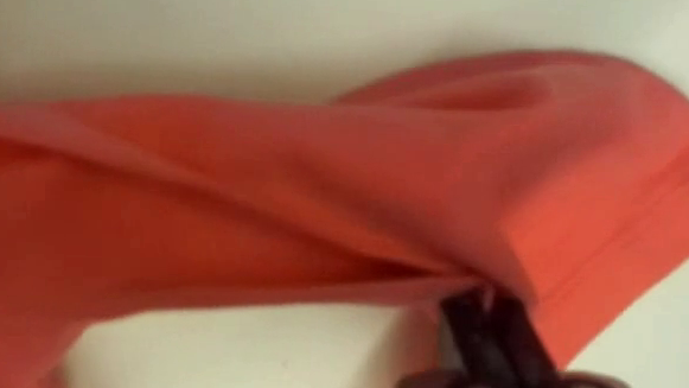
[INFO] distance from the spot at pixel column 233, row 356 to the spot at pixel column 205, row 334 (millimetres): 9
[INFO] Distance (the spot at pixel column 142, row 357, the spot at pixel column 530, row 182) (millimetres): 86
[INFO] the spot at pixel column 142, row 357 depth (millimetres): 178
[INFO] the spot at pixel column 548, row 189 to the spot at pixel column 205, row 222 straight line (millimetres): 68
